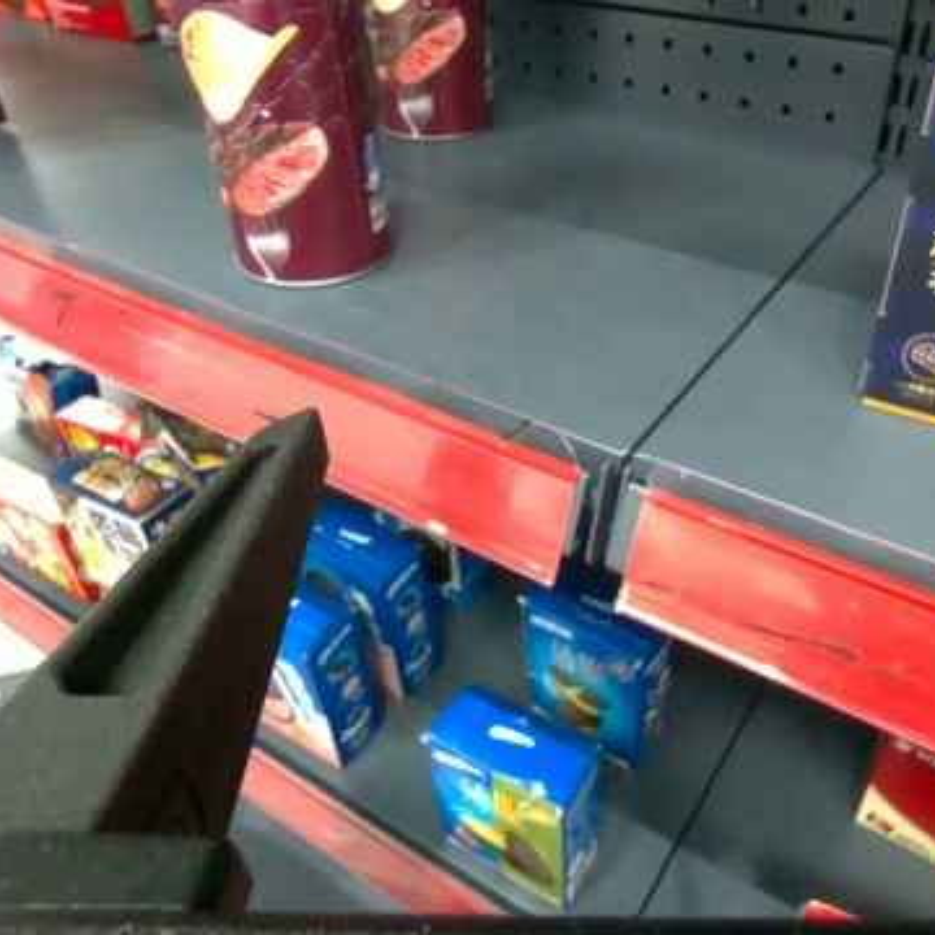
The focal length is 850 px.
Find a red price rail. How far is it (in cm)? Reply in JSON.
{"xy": [801, 549], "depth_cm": 25.2}
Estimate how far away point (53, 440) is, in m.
0.802
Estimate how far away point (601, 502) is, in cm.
28.1
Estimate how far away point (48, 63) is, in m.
0.597
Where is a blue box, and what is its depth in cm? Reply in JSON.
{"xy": [512, 764], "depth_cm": 51.2}
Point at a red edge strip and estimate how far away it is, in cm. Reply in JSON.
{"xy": [312, 814], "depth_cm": 64.8}
